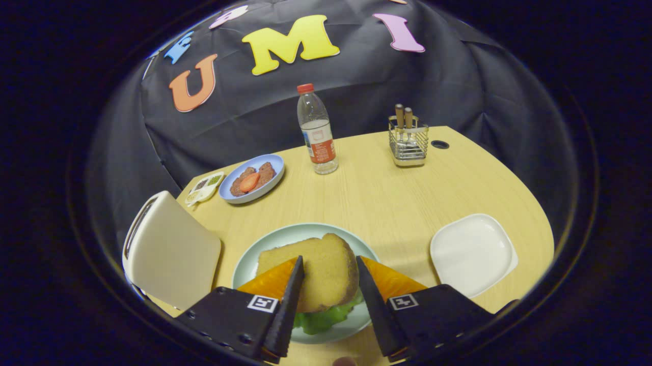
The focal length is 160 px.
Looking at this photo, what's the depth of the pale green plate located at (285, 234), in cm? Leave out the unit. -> 23.6
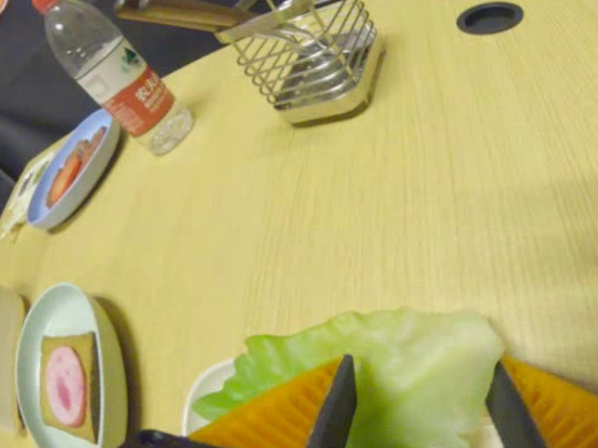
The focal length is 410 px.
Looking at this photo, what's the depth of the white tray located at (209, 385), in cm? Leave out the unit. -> 19.9
